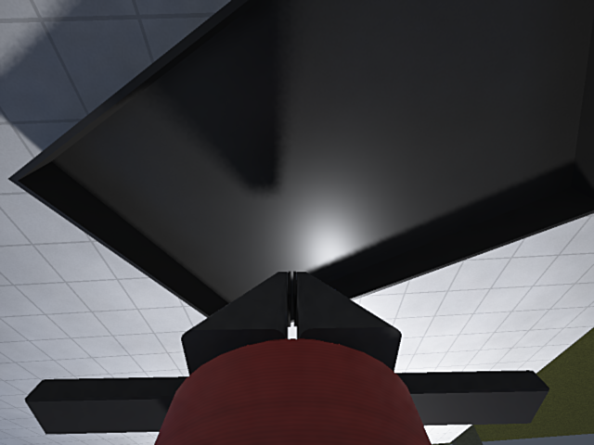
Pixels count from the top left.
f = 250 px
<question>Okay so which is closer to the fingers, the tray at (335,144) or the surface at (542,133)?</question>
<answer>tray</answer>
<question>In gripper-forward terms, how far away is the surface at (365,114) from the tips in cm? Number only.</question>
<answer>1.6</answer>
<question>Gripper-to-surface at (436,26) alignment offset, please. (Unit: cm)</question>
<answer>5.1 to the right, 10.2 up</answer>
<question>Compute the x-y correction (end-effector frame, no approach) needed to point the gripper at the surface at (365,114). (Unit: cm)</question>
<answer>3.1 to the right, 7.4 up</answer>
